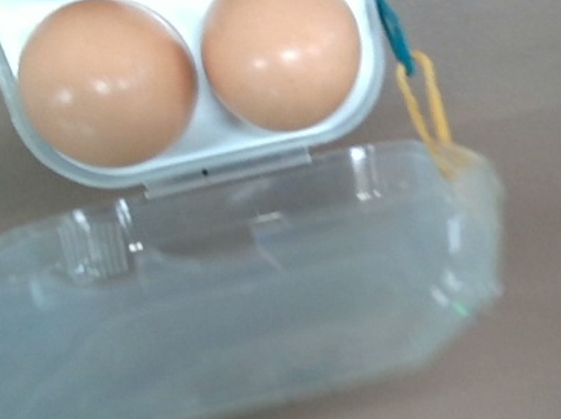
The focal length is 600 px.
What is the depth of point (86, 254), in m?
0.209
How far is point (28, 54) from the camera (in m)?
0.142
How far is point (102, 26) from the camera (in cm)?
14.4
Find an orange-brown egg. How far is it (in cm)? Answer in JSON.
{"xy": [280, 48], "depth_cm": 14.6}
